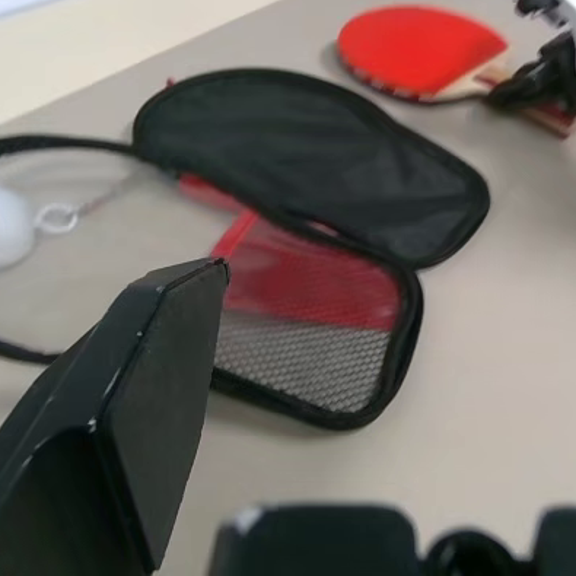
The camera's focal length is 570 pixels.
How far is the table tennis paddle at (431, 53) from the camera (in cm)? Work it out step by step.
Real size: about 17.4 cm
Edge pixels: (340, 53), (505, 53)
Size in pixels = 505 - 340 = 165 px
Depth = focal length * real size / size in pixels = 570 * 17.4 / 165 = 60.1 cm
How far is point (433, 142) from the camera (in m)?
0.467
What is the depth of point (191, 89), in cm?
49.9
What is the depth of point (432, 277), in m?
0.358
